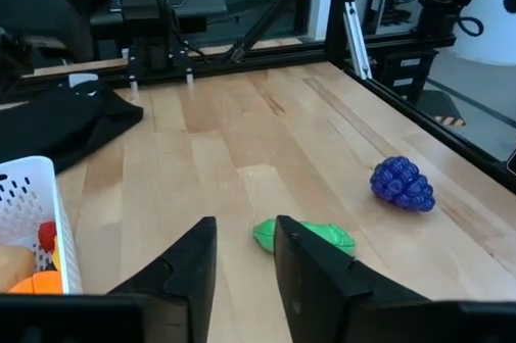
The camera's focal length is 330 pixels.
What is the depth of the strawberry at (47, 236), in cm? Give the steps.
Real size ≈ 2.7 cm
Endpoints: (47, 223), (47, 251)
Size in pixels = 251 - 223 = 28 px
Distance = focal length · real size / size in pixels = 330 · 2.7 / 28 = 31.8 cm
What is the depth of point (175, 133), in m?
0.50
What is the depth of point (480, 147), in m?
0.41
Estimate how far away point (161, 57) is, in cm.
62.8
